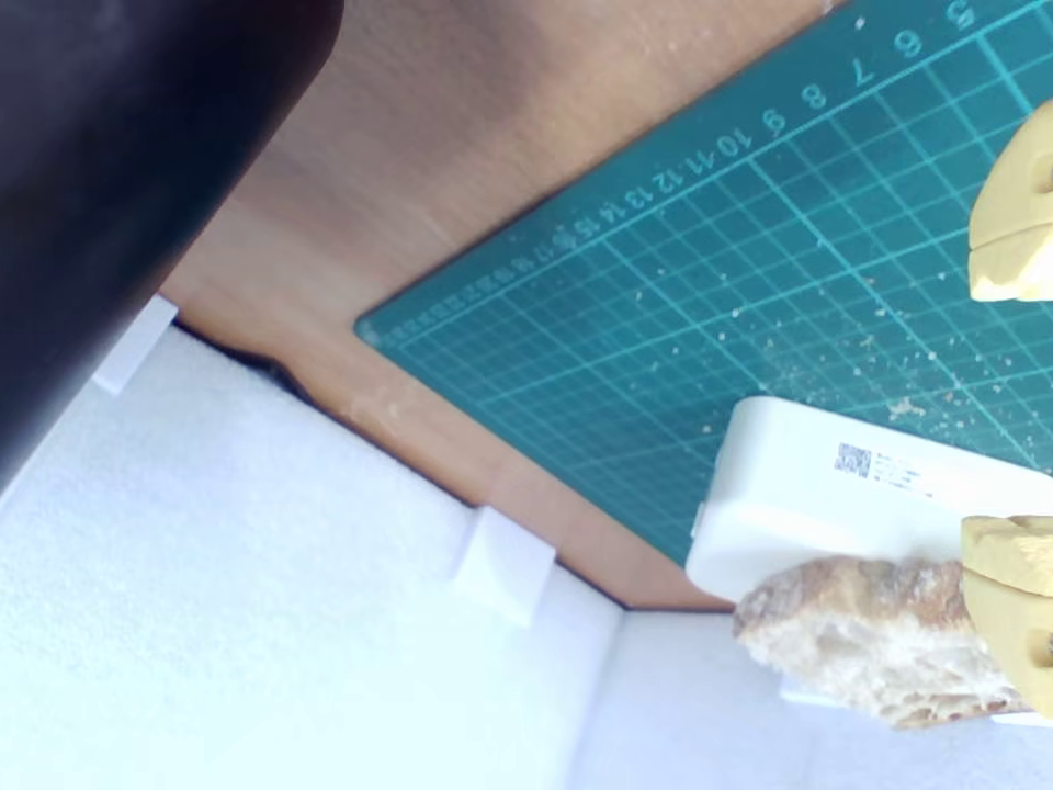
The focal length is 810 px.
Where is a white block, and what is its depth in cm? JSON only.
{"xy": [508, 557], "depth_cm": 67.8}
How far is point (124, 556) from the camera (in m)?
0.526
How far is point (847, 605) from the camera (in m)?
0.338
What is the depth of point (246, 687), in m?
0.553
